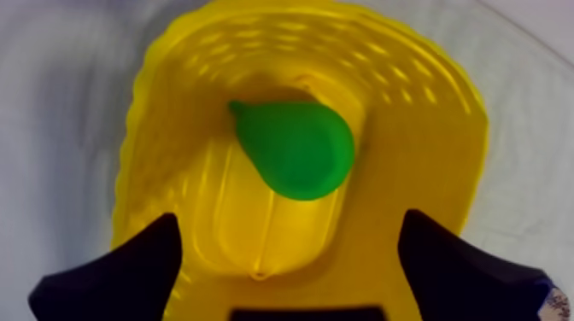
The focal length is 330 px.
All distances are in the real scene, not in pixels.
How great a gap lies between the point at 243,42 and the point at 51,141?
202 millimetres

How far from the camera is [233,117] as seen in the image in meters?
0.247

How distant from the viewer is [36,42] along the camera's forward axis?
22.4 centimetres

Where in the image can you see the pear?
(295, 148)

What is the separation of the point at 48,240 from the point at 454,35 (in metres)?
0.438

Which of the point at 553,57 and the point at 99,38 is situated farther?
the point at 553,57

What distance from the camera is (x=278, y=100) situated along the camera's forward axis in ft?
0.818

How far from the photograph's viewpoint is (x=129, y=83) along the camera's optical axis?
243mm

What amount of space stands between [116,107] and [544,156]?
44.5 cm

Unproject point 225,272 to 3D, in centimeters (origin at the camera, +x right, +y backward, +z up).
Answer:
(-5.2, -27.0, -9.4)

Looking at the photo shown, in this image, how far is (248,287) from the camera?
0.266 m

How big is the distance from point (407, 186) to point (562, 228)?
0.305 m

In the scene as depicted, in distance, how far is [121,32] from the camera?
0.767 feet

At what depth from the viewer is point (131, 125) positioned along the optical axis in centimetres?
13.6

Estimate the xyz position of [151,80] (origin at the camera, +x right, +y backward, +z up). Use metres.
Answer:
(-0.059, -0.134, 0.036)

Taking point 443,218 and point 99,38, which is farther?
point 99,38

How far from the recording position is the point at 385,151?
0.248 meters
